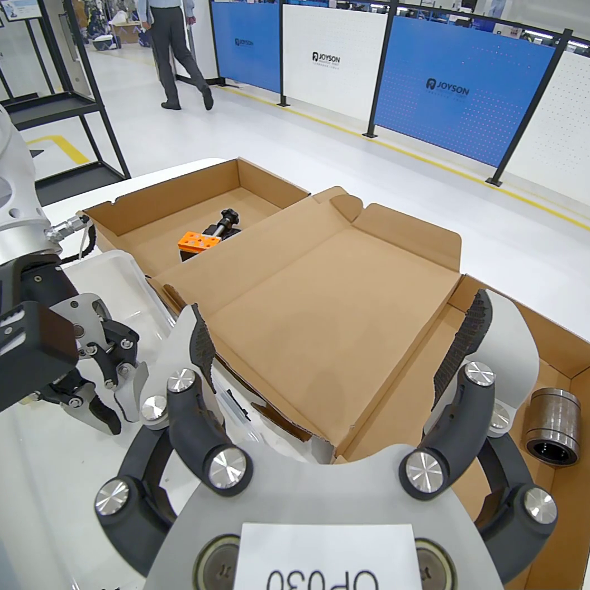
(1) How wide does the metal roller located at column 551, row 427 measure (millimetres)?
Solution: ~58 mm.
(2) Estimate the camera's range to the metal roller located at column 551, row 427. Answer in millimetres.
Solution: ~272 mm.
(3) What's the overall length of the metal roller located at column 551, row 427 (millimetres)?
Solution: ~83 mm.
